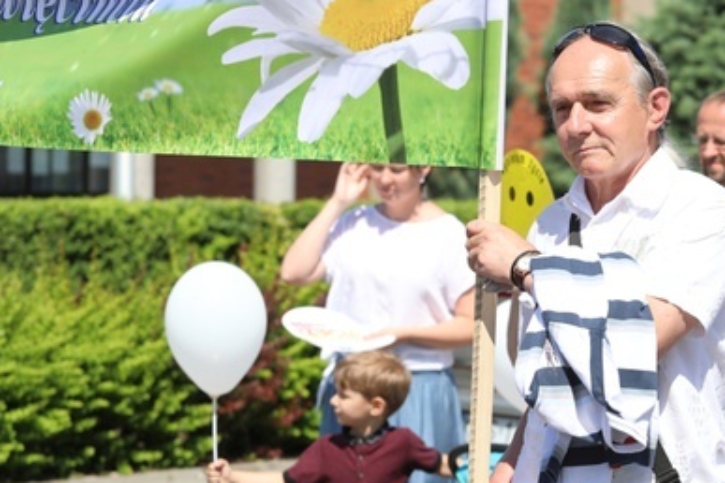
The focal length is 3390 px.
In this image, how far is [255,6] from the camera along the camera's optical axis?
787 centimetres

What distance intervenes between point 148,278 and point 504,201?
585 inches

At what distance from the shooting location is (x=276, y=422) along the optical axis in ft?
71.2

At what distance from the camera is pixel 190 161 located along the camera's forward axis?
138ft

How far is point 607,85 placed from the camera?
273 inches

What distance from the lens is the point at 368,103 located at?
7.68 m

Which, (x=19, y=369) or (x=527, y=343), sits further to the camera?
(x=19, y=369)

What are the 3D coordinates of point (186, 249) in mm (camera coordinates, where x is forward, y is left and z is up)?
(23304, 1206, -58)

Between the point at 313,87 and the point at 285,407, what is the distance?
14149mm

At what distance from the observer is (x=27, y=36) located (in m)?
8.30

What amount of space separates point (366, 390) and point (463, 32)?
3.95 metres

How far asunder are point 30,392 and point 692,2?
84.0 ft

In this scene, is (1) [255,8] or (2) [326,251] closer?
(1) [255,8]

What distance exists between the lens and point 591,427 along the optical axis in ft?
21.6

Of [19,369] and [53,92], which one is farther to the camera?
[19,369]

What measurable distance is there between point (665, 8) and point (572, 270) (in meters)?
37.6

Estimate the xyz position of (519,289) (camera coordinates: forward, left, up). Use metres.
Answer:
(6.81, -0.32, -0.10)

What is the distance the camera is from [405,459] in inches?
451

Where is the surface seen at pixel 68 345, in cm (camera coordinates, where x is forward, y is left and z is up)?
(1968, 170, -60)

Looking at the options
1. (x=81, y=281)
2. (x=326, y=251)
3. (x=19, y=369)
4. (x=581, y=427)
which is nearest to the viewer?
(x=581, y=427)

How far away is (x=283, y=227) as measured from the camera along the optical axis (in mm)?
24013

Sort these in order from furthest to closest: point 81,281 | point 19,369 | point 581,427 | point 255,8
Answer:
point 81,281 > point 19,369 > point 255,8 > point 581,427

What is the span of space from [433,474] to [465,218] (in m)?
17.6
